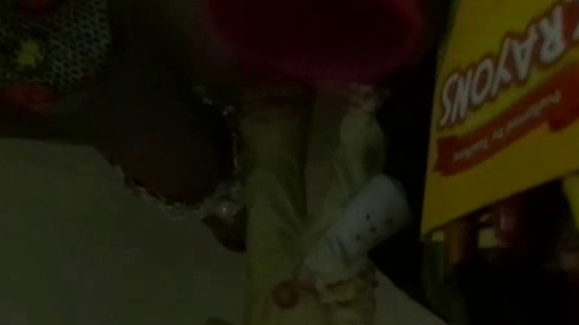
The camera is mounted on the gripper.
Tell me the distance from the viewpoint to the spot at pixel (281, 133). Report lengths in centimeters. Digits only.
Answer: 29.9
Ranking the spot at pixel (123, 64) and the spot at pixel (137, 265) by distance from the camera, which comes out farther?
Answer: spot at pixel (137, 265)
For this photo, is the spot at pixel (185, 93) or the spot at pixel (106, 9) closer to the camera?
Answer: spot at pixel (106, 9)
